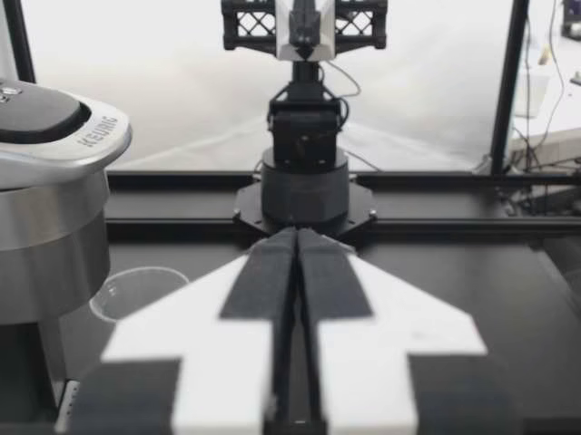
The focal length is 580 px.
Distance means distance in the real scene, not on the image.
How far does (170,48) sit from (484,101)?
54.4cm

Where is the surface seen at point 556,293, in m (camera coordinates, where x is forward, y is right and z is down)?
(0.677, 0.291, 0.093)

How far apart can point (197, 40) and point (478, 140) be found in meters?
0.518

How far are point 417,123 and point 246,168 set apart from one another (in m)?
0.317

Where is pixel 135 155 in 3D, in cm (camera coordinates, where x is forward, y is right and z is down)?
(105.6, -31.5, -10.8)

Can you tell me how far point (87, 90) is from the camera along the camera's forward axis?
1.010 meters

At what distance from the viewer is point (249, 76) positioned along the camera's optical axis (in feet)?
3.251

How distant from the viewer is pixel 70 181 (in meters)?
0.292

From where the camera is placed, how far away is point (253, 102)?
1.011 metres

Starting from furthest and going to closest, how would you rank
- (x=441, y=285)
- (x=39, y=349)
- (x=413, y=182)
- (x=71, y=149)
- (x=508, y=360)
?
(x=413, y=182)
(x=441, y=285)
(x=508, y=360)
(x=39, y=349)
(x=71, y=149)

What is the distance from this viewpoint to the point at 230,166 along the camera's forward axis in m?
1.054

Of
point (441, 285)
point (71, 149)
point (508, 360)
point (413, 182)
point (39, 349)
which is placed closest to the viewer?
point (71, 149)

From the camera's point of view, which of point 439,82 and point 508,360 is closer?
point 508,360

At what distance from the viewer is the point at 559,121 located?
1.172 m

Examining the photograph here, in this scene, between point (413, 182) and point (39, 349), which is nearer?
point (39, 349)

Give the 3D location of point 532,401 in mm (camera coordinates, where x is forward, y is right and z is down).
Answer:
(525, 203, 170)

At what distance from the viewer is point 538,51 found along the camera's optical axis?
1.158m

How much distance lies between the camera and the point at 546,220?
0.819m

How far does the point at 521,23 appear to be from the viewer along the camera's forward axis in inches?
35.58

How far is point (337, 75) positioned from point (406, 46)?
0.127m

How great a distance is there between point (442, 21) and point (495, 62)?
114 millimetres

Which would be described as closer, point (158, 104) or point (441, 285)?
point (441, 285)
